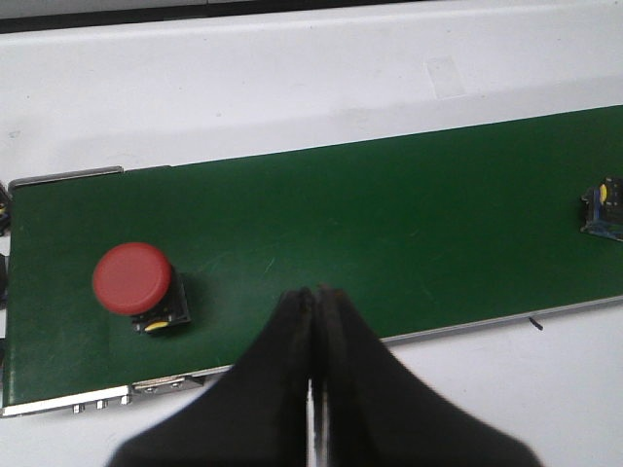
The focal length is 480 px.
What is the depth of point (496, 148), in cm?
36.8
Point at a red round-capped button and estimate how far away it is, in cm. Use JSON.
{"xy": [132, 272], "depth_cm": 26.1}
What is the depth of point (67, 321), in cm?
30.4
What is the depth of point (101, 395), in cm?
28.8
